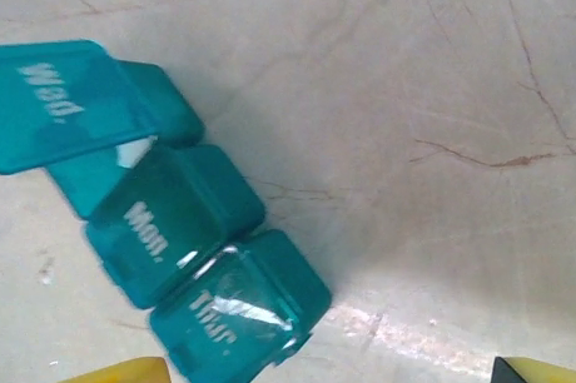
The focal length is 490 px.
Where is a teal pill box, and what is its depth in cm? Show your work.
Position in the image: (244, 313)
Endpoints: (175, 364), (307, 263)
Size in the image = √((307 - 175)² + (364 - 263)²) = 166 px
Real size ≈ 4.2 cm
Depth = focal length · real size / size in the image = 490 · 4.2 / 166 = 12.4 cm
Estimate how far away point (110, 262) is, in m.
0.13
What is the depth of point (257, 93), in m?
0.13
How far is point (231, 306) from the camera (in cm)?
11.6
